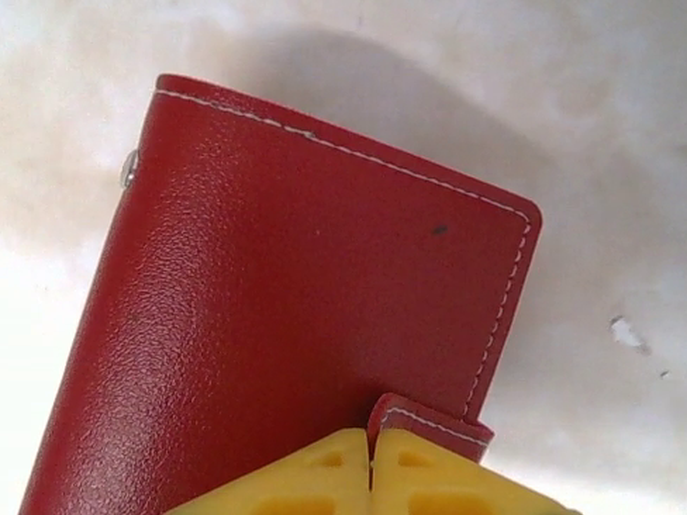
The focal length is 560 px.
Q: what is distance of the point at x=344, y=369 to the camera
I need it in centimeters. Leave out the unit.
A: 9.3
Q: what is distance of the point at x=486, y=239 to the camera
I need it in centimeters. Leave out the unit.
A: 9.6
Q: what is distance of the point at x=286, y=220 to the camera
I need it in centimeters. Leave out the unit.
A: 8.9
Q: what is distance of the point at x=573, y=255 to the camera
I need it in centimeters. Leave out the unit.
A: 12.5
Q: what is distance of the point at x=573, y=286 to the camera
I need it in centimeters. Leave out the unit.
A: 12.5
Q: what is distance of the point at x=338, y=487 to the camera
I need it in centimeters. Leave out the unit.
A: 7.2
Q: How far from the camera would you say the point at x=334, y=9 is in centimeters? Leave out the unit.
A: 11.9
